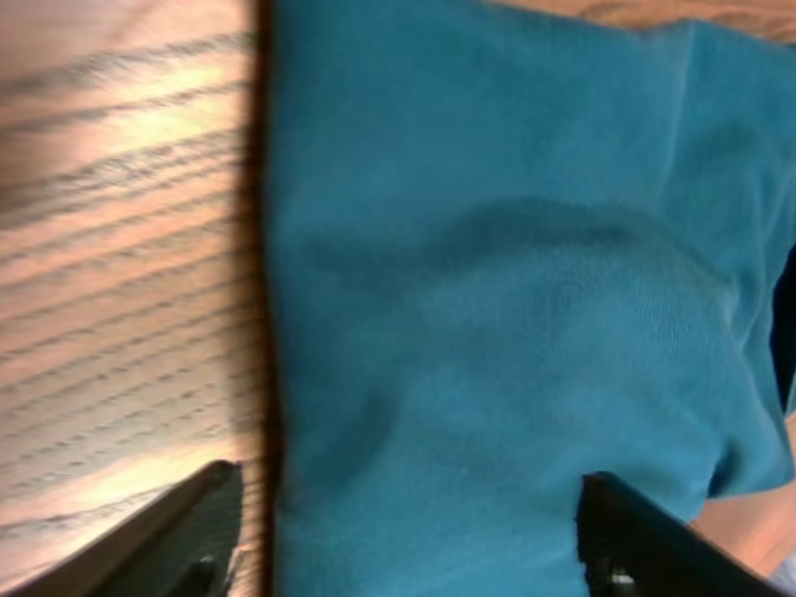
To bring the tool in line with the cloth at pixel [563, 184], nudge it right.
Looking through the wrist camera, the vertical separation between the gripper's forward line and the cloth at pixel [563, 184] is 1.1 inches up.
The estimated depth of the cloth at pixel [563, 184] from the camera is 6.9 inches.
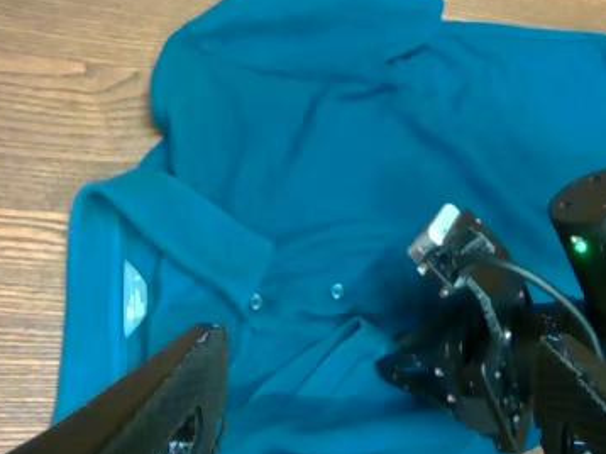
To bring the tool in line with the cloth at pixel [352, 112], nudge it left.
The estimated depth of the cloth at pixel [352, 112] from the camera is 19.1 inches.
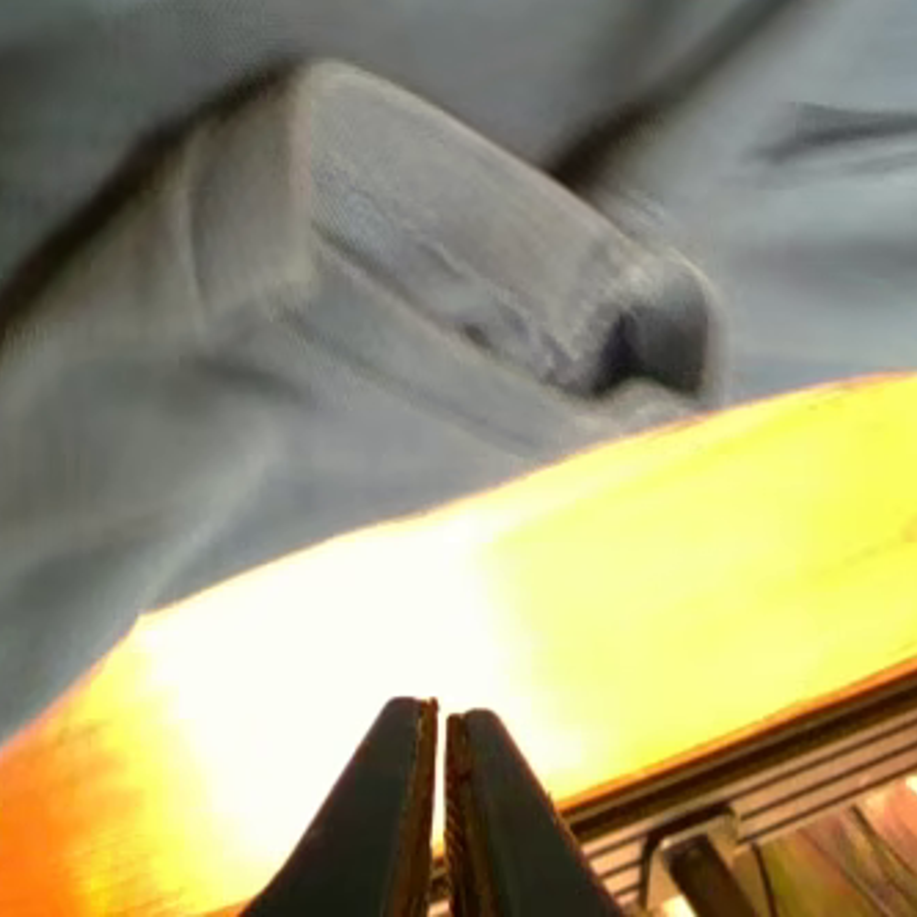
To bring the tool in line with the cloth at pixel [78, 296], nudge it left.
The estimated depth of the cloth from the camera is 6.1 inches.
